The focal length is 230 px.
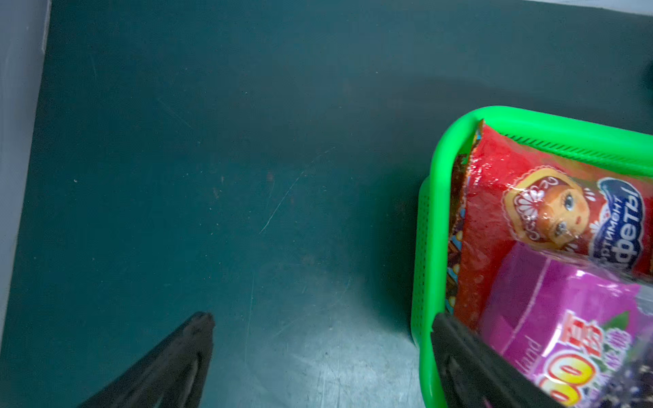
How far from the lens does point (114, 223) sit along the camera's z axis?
0.241 metres

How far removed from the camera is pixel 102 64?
26.3 centimetres

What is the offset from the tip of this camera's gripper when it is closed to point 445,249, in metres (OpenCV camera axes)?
(0.090, -0.016, 0.074)

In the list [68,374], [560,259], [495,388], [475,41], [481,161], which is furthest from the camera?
[475,41]

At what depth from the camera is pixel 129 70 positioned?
26.6 cm

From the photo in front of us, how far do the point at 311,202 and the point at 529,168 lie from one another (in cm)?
19.8

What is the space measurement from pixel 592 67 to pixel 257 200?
51.5 centimetres

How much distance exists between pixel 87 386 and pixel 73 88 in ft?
0.962

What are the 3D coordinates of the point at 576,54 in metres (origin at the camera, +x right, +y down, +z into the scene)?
(0.376, -0.202, 0.339)

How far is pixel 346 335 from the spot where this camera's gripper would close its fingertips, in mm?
181

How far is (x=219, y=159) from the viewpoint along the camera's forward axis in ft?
0.861

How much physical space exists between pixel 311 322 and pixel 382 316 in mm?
81

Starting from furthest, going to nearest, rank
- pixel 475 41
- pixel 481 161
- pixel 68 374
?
pixel 475 41, pixel 68 374, pixel 481 161

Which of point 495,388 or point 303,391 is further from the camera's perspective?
point 303,391

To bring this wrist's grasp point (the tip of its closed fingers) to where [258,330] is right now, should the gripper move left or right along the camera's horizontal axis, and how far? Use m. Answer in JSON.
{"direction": "left", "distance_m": 0.069}

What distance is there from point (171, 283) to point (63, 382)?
0.404ft

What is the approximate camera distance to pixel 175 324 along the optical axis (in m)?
0.235

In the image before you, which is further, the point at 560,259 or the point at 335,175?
the point at 335,175

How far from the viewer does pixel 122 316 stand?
23.0 cm

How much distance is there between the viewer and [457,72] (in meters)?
0.313

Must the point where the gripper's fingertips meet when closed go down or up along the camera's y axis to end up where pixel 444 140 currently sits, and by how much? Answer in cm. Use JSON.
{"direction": "up", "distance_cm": 9.5}

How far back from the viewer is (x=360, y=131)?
28.7 centimetres

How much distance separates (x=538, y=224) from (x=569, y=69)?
0.322 m

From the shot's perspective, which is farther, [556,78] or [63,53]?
[556,78]

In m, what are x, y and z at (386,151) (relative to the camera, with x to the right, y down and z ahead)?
(0.079, -0.056, 0.287)

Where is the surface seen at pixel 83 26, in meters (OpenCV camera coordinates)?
(-0.282, -0.189, 0.267)

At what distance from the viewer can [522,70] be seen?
12.77 inches
